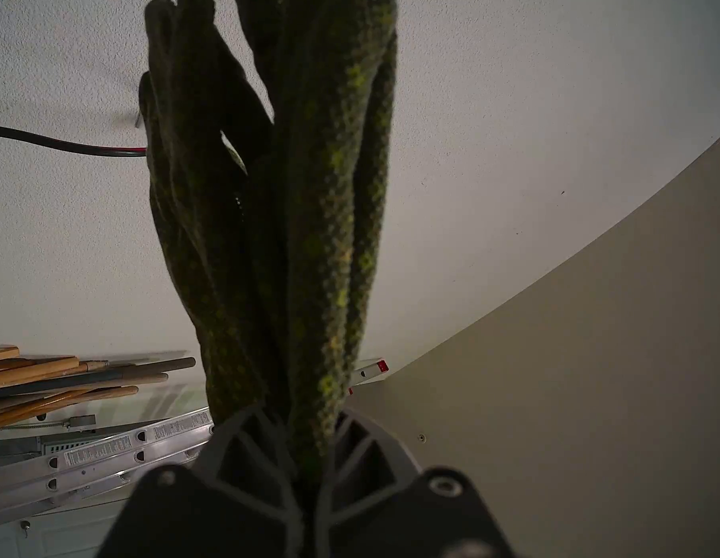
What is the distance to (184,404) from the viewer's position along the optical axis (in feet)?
5.25

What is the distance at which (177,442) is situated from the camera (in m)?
1.27

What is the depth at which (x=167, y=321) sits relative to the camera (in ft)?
3.23

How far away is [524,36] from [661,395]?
1.68 meters

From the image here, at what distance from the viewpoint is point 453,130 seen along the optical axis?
841 millimetres

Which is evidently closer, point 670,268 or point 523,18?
point 523,18

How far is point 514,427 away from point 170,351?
179.8 centimetres

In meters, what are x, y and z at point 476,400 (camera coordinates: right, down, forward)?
(0.675, 0.682, 2.223)

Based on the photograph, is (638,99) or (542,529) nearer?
(638,99)

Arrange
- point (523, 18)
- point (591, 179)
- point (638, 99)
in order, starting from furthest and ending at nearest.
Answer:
point (591, 179), point (638, 99), point (523, 18)

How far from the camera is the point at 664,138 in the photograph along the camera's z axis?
125.0 centimetres

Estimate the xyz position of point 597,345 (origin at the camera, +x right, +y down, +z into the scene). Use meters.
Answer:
(1.123, 0.302, 1.820)

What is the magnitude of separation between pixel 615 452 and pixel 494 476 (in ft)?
2.19

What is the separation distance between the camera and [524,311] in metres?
2.06

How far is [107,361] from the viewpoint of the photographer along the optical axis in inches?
40.88

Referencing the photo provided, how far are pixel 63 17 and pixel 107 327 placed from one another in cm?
76.1

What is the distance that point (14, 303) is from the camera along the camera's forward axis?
688mm

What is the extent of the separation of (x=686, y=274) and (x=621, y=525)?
1200 millimetres

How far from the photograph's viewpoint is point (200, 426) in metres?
1.35

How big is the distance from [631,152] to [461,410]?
1.60m

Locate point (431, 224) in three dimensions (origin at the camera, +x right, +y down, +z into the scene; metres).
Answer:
(0.206, -0.158, 1.139)

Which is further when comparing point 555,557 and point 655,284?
point 555,557

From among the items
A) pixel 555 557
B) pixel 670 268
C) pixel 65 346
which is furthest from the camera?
pixel 555 557
